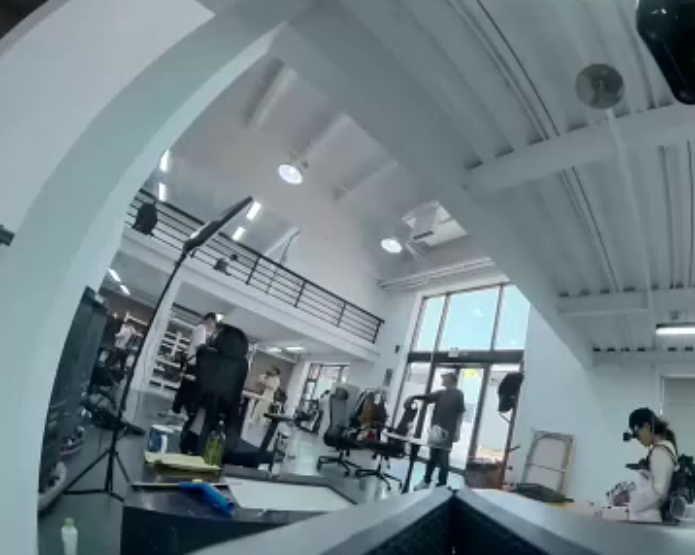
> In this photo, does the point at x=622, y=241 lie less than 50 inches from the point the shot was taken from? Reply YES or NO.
NO.
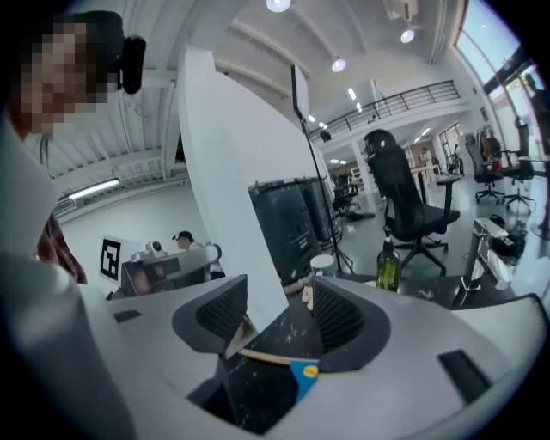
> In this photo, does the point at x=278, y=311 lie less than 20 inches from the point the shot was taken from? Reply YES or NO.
NO.
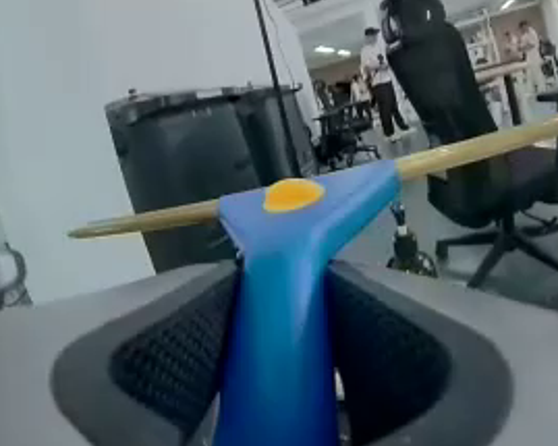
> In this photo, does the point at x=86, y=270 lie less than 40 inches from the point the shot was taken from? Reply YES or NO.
YES.
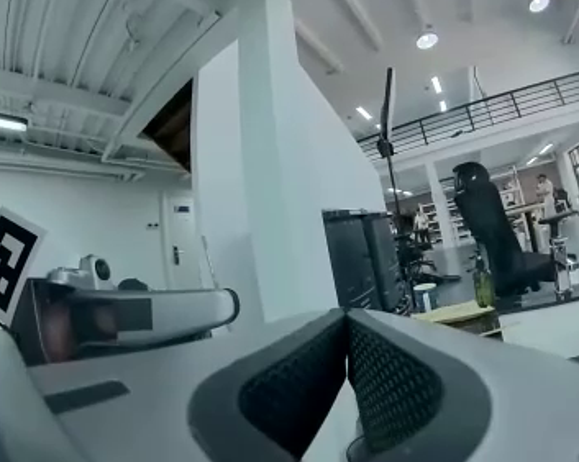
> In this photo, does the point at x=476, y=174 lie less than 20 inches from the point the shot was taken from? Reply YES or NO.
NO.
